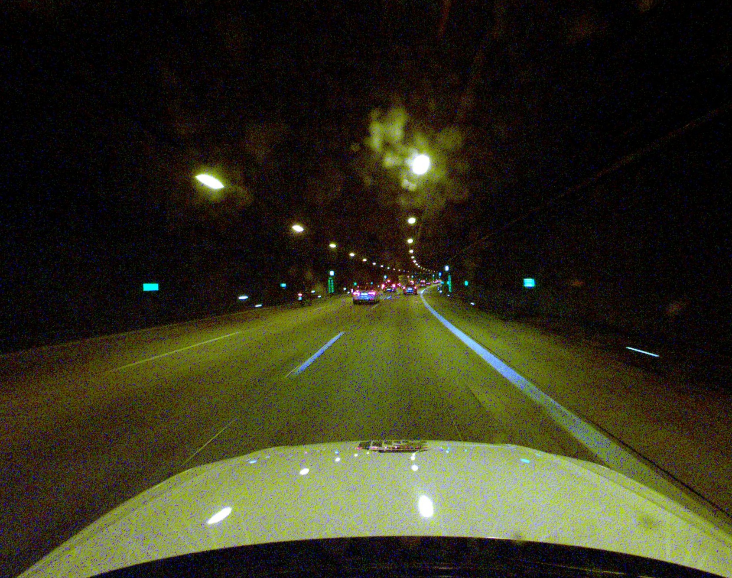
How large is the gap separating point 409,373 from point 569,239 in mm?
8857

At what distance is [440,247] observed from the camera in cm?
4487

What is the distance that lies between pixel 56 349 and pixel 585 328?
1381 centimetres

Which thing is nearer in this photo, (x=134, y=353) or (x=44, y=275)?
(x=134, y=353)

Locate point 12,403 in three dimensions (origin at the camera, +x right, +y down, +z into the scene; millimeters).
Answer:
(-4545, 1455, 5722)

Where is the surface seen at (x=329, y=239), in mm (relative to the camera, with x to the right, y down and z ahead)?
(-2584, -3619, 31086)

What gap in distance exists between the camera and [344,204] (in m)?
18.7

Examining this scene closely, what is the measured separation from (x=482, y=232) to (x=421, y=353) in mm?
17062

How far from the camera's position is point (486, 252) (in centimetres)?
2617

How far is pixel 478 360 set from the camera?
810cm

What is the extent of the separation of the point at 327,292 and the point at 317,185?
4070 centimetres

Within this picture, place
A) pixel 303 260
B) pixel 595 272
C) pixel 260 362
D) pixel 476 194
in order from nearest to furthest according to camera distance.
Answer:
1. pixel 260 362
2. pixel 595 272
3. pixel 476 194
4. pixel 303 260

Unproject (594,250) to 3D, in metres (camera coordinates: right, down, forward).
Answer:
(6.39, -1.07, 11.32)

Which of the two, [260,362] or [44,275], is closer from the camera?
[260,362]

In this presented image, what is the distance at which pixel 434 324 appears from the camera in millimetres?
15185

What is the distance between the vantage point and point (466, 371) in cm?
711

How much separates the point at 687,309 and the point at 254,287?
27.0 metres

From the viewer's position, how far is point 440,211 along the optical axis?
20.3 meters

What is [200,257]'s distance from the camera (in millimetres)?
23075

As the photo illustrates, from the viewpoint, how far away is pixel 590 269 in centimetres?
1165

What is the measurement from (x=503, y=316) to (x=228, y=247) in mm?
17126

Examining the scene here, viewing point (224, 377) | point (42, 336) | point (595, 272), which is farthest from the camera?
point (42, 336)

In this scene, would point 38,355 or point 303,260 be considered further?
point 303,260
